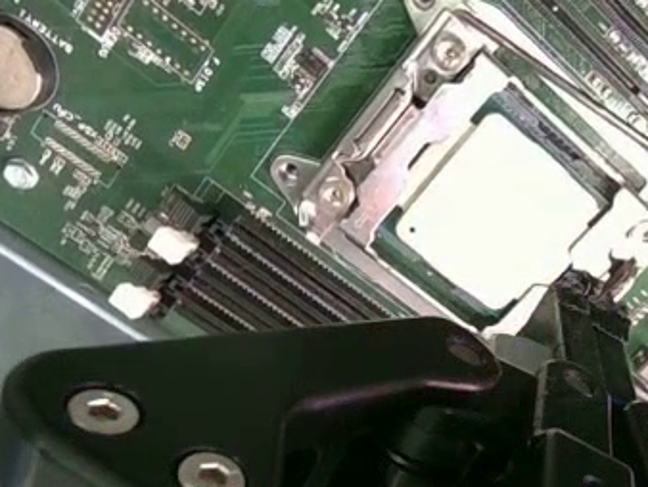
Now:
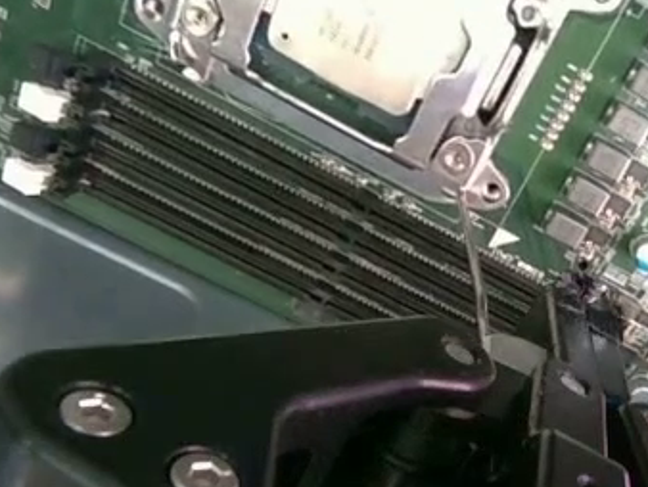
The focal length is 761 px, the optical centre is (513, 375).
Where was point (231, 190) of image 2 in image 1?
hidden
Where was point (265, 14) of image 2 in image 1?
[399, 208]
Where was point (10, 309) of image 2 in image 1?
hidden
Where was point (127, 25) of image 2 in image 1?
[258, 179]
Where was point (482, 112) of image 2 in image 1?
hidden
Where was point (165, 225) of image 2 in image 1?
hidden
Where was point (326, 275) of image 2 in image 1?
hidden
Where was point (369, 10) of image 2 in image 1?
[492, 225]
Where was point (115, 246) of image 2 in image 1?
hidden
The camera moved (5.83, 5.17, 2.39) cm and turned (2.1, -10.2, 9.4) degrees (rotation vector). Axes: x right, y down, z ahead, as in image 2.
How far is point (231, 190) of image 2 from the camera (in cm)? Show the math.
Same point in image 1: hidden, so can't triangulate
Estimated depth ≈ 20.4 cm
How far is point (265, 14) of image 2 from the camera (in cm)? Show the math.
Same point in image 1: (399, 208)
Lens distortion: small
Without the rotation = (399, 208) rotated by (-2.1, 10.2, -9.4) degrees = (512, 248)
Parallax in x = 512 − 265 = 247 px
Pixels from centre = 512 − 513 = -1 px
Depth = (focal length × move right − pixels from centre × move ahead) ÷ parallax = (761 × 5.83 − (-1) × 2.39) ÷ 247 = (4436.63 − (-2.39)) ÷ 247 = 4439.02 ÷ 247 = 18.0 cm
